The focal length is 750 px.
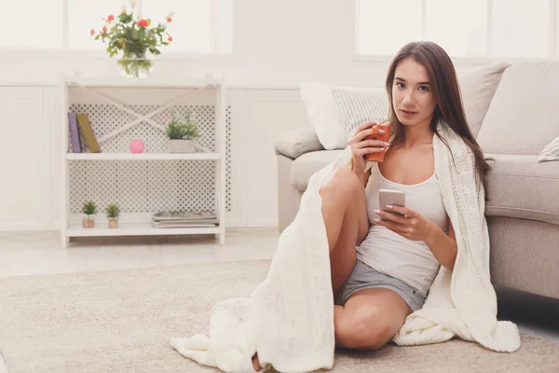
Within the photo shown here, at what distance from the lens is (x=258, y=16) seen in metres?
4.30

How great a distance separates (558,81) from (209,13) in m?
2.32

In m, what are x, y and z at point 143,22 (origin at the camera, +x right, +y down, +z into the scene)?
(-0.70, -0.85, 3.86)

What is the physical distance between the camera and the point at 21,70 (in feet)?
13.5

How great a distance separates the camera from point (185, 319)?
2.22 m

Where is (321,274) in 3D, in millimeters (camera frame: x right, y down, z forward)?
(100, 209, 1771)

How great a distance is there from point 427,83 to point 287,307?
70 centimetres

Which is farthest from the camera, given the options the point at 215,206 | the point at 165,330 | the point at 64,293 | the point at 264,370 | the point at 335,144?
the point at 215,206

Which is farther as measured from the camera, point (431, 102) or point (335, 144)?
point (335, 144)

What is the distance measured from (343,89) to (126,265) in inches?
49.5

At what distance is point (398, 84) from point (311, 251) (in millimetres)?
534

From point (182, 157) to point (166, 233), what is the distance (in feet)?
1.31

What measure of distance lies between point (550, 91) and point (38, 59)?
274 centimetres

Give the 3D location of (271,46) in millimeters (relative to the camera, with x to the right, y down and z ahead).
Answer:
(-46, -812, 4324)

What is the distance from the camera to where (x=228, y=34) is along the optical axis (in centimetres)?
437

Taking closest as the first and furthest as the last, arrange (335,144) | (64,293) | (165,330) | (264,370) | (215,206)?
(264,370) → (165,330) → (64,293) → (335,144) → (215,206)

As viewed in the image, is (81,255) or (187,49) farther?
(187,49)

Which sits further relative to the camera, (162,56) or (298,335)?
(162,56)

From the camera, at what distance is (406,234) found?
1.83 m

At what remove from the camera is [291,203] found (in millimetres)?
3375

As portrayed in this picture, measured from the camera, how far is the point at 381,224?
70.5 inches

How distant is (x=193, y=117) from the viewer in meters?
4.24

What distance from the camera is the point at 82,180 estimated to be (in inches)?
165
